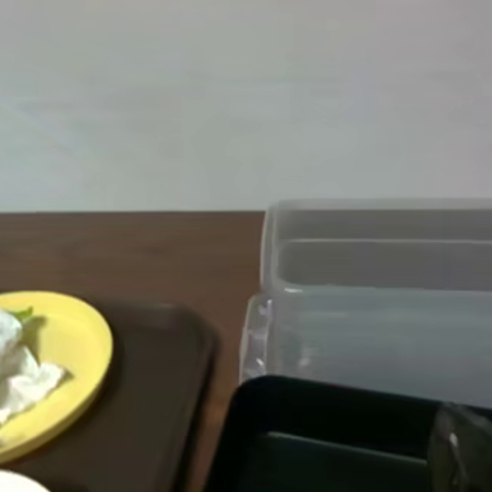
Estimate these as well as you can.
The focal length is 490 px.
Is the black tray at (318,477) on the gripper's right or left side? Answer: Right.
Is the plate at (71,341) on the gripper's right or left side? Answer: Left.
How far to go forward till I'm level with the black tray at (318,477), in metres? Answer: 0.136 m.
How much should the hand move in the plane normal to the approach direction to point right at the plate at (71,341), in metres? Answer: Left 0.087 m and down 0.146 m.
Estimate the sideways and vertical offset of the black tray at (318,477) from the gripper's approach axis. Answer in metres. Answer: Right 0.081 m and down 0.155 m.
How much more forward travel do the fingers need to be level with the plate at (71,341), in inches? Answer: 10.5 in.
